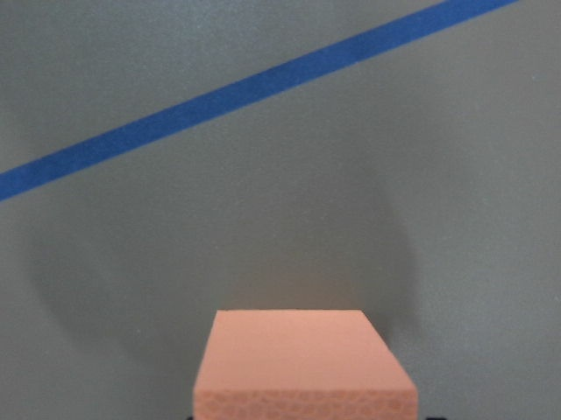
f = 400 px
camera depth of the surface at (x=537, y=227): 172 mm
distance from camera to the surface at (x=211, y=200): 164 mm
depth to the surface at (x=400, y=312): 173 mm
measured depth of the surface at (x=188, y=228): 164 mm
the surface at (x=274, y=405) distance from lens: 102 mm
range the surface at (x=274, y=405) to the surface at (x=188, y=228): 83 mm
